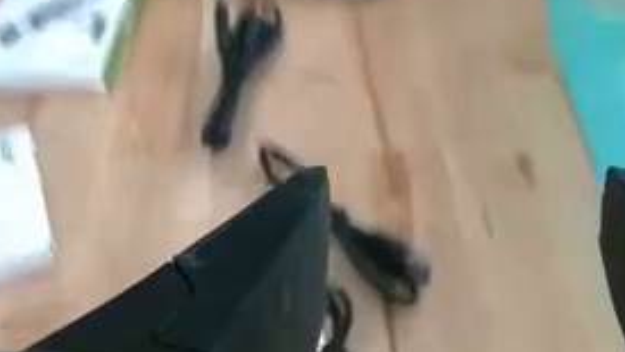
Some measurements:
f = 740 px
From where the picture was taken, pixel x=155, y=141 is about 41 cm away.
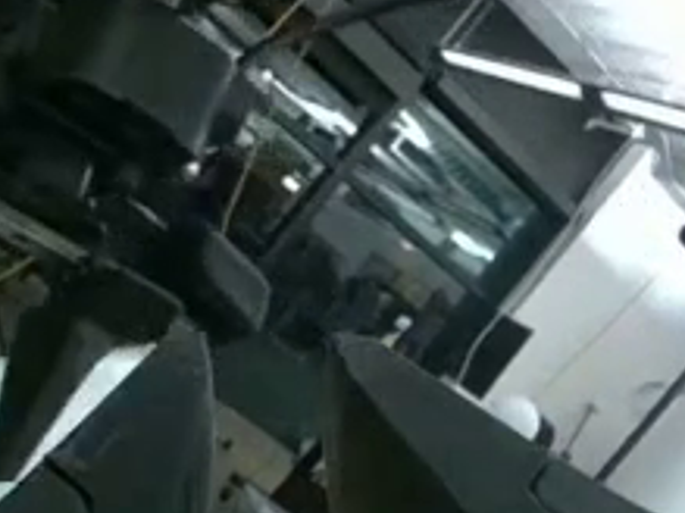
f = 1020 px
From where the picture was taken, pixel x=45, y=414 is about 28 cm away.
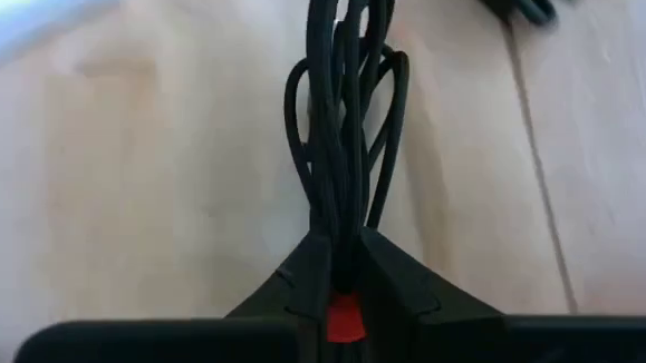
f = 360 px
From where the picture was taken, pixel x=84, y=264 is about 13 cm away.
